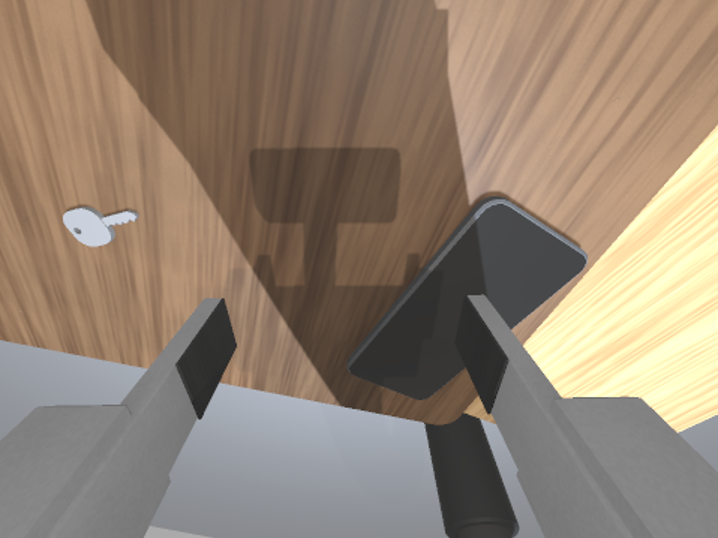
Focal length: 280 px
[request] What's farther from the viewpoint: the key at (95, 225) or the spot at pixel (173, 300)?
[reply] spot at pixel (173, 300)
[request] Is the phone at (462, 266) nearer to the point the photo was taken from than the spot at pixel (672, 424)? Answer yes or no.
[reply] yes
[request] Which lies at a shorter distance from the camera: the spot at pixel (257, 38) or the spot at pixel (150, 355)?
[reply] spot at pixel (257, 38)
